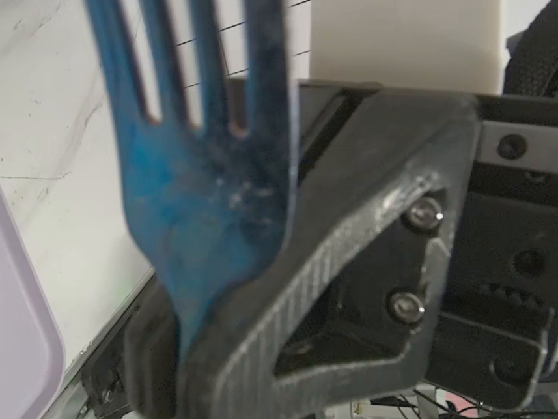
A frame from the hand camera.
Operator: Find out if the surface at (56,176) is farther than 210 mm from the camera
Robot: Yes.
Operator: Is the surface at (66,234) farther from the camera than the surface at (11,344), or is it the other way around?
Robot: The surface at (66,234).
Operator: distance camera the surface at (10,278)
Robot: About 310 mm.
Operator: Of the surface at (25,173) and the surface at (80,109), which sits deeper in the scene?
Robot: The surface at (80,109).
Operator: Find the depth of the surface at (449,384).
Robot: About 133 mm.
Operator: How distant is the surface at (25,173) from the surface at (80,109)?
Robot: About 120 mm.
